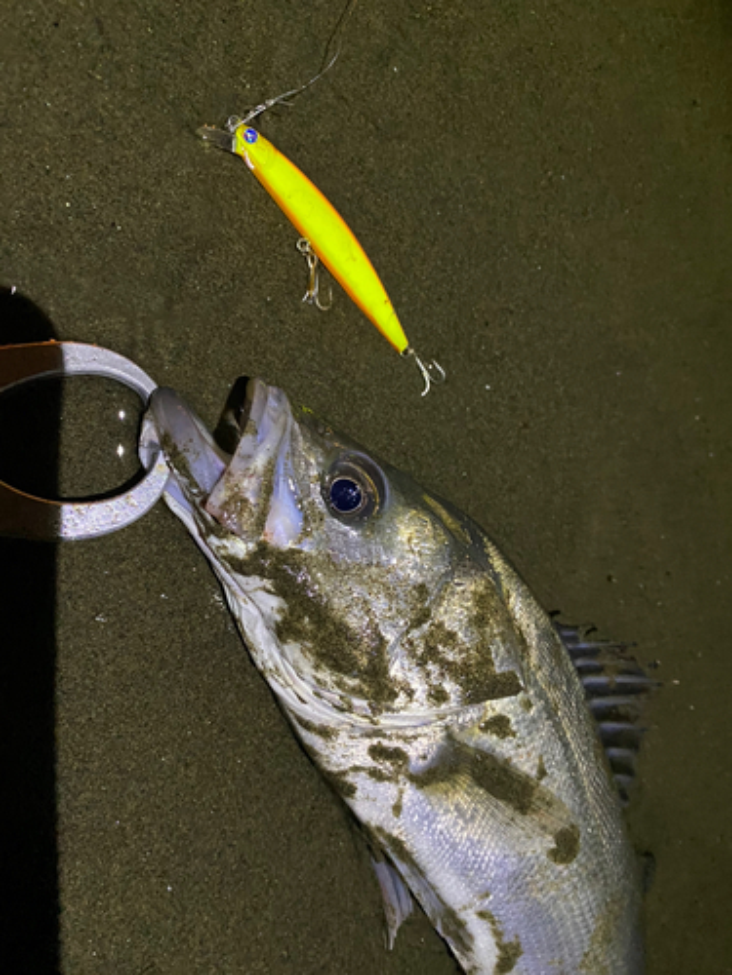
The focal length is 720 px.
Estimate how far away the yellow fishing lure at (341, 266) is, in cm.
28.9
